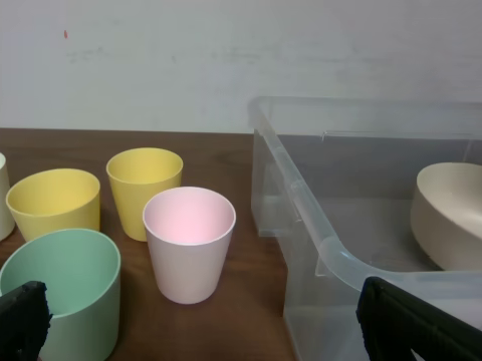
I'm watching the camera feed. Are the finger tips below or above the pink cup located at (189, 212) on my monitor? In the picture, the finger tips are below the pink cup located at (189, 212).
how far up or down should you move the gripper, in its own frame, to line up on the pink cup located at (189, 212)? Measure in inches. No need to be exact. The up/down move of the end effector in its own frame that lines it up with the pink cup located at (189, 212) is 3 inches down.
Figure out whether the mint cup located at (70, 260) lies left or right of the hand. Hmm, left.
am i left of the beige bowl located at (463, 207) Yes
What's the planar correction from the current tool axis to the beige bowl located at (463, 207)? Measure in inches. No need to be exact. The gripper should go 12 inches to the right and 5 inches down.
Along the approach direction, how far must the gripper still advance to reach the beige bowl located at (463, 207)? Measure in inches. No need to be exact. 10 inches in the pointing direction.
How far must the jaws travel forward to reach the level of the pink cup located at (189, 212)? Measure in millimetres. The pink cup located at (189, 212): 190 millimetres.
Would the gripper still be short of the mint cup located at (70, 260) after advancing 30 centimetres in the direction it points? No
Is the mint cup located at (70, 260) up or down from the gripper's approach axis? For pointing at the mint cup located at (70, 260), the required vertical shift in the gripper's own frame is down.
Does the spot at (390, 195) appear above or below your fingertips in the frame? In the frame, the spot at (390, 195) is above the fingertips.
